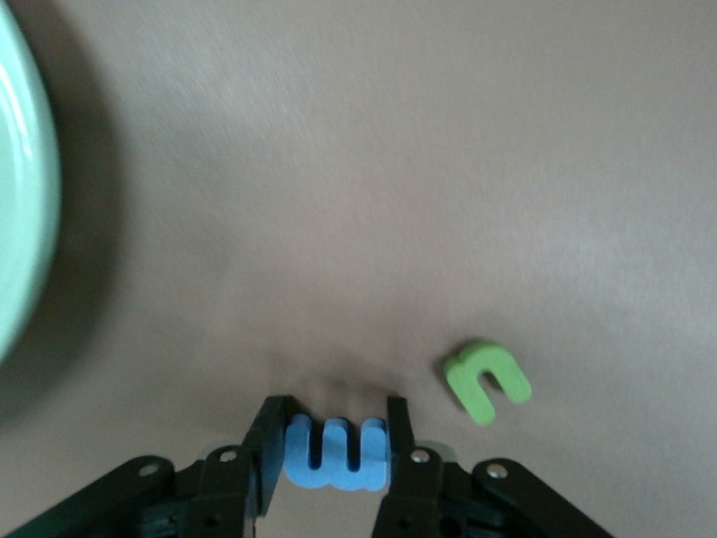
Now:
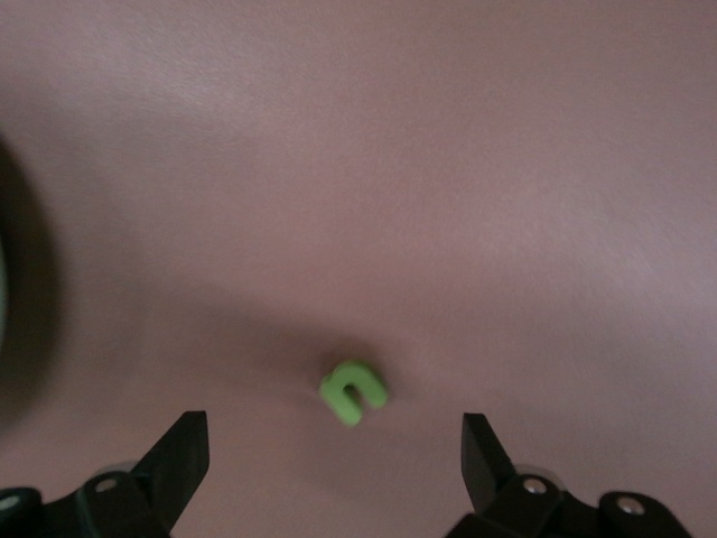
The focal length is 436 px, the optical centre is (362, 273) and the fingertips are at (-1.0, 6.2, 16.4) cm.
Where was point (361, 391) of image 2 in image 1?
[500, 380]
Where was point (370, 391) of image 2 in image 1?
[512, 381]
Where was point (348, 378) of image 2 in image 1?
[484, 363]
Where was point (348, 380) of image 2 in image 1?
[484, 366]
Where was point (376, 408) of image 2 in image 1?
[518, 403]
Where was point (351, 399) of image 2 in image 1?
[484, 391]
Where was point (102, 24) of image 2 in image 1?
out of view
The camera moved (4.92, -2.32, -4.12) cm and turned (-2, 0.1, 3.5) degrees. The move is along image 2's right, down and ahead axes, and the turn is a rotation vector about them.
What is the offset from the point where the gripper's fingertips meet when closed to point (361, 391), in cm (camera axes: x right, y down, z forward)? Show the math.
Same point in image 1: (500, 380)
Lens distortion: small
Without the rotation = (500, 380) rotated by (2, -0.1, -3.5) degrees = (504, 355)
Disparity in x = 504 - 361 = 143 px
Pixels from centre = 504 - 362 = 142 px
Depth = (focal length * move right - pixels from centre * move ahead) / disparity = (436 * 4.92 - 142 * (-4.12)) / 143 = (2145.12 - (-585.04)) / 143 = 2730.16 / 143 = 19.1 cm
Right of the camera = (x - centre x) * depth / focal length = (361 - 362) * 19.1 / 436 = 0.0 cm
Down from the camera = (y - centre y) * depth / focal length = (391 - 273) * 19.1 / 436 = 5.2 cm
From the fingertips = (right, down, depth) - fingertips = (0.0, 5.2, 19.1) - (-1.0, 6.2, 16.4) = (1.0, -1.0, 2.7) cm
Between the fingers? no
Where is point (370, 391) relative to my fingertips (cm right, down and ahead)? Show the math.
Same point in image 1: (512, 381)
Lens distortion: small
Without the rotation = (512, 381) rotated by (2, -0.1, -3.5) degrees = (516, 356)
Disparity in x = 516 - 370 = 146 px
Pixels from centre = 516 - 362 = 154 px
Depth = (focal length * move right - pixels from centre * move ahead) / disparity = (436 * 4.92 - 154 * (-4.12)) / 146 = (2145.12 - (-634.48)) / 146 = 2779.6 / 146 = 19.0 cm
Right of the camera = (x - centre x) * depth / focal length = (370 - 362) * 19.0 / 436 = 0.3 cm
Down from the camera = (y - centre y) * depth / focal length = (391 - 273) * 19.0 / 436 = 5.1 cm
From the fingertips = (right, down, depth) - fingertips = (0.3, 5.1, 19.0) - (-1.0, 6.2, 16.4) = (1.3, -1.1, 2.6) cm
Between the fingers? no
